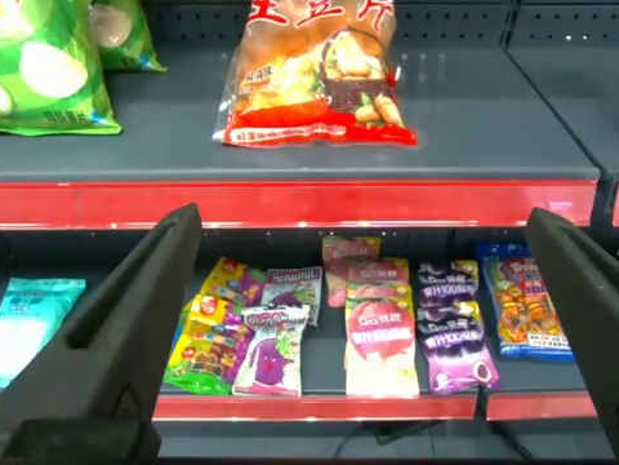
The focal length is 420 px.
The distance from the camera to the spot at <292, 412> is 656 mm.
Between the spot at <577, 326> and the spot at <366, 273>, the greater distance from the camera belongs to the spot at <366, 273>.
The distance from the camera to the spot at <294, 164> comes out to 363 mm.
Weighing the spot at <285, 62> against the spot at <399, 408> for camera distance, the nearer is the spot at <285, 62>.
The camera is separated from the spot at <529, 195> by 350 mm.
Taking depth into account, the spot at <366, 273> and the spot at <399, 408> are 241 mm apart.
